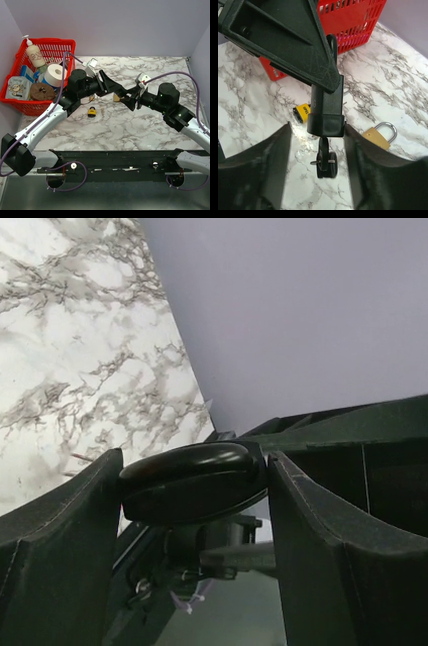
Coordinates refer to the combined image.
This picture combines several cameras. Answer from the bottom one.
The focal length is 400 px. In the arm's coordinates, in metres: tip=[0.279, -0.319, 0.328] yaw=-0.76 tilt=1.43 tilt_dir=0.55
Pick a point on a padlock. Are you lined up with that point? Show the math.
Padlock: at (192, 483)
Going straight down, the gripper lands at: (196, 458)
Offset right in the image: about -0.013 m
Offset up in the image: about -0.012 m
Image right, in the arm's axes = (cos(yaw), sin(yaw)) = (cos(-0.76), sin(-0.76)) = (0.725, -0.689)
Image up, in the arm's axes = (-sin(yaw), cos(yaw)) = (0.689, 0.725)
Move = offset right * image right + offset up * image up = -0.013 * (0.725, -0.689) + (-0.012) * (0.689, 0.725) = (-0.018, 0.000) m
Target = tip + move = (0.279, -0.319) + (-0.018, 0.000) = (0.261, -0.319) m
Length of the move = sqrt((-0.018)^2 + 0.000^2) = 0.018 m
Lined up (within 0.02 m)? 0.018 < 0.02, so yes
